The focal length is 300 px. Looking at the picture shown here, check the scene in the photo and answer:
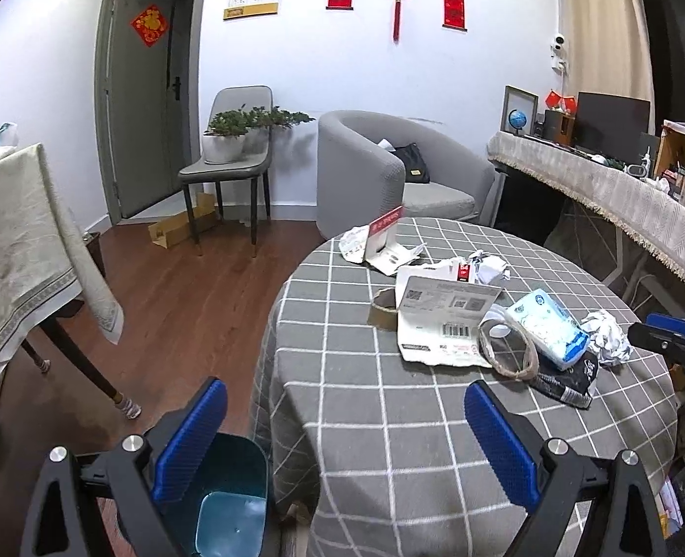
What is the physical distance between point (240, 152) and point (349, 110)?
0.578 m

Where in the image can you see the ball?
[605, 337]

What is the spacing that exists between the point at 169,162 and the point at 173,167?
0.074 m

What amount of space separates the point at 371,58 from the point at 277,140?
718mm

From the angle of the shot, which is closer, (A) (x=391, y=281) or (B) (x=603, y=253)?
(A) (x=391, y=281)

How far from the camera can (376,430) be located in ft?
0.562

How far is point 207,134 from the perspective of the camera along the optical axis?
1210 mm

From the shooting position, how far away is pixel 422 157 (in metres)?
1.416

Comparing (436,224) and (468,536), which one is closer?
(468,536)

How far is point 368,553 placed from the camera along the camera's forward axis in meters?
0.134

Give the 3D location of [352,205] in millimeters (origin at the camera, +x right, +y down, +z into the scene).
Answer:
(36, -274, 1111)

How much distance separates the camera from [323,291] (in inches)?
11.68

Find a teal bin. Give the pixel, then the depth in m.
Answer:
(229,511), 0.478 m

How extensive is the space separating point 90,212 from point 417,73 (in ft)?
7.594

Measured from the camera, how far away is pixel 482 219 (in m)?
1.586

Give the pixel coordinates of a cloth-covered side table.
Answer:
(13, 265)

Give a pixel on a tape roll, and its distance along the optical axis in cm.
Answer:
(509,349), 23.8 cm

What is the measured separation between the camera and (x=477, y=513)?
11.9 cm

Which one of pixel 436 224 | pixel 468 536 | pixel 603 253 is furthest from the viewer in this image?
pixel 603 253

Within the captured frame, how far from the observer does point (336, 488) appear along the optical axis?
146 mm

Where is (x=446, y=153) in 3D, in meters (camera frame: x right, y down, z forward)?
(0.508, -0.619, 1.338)
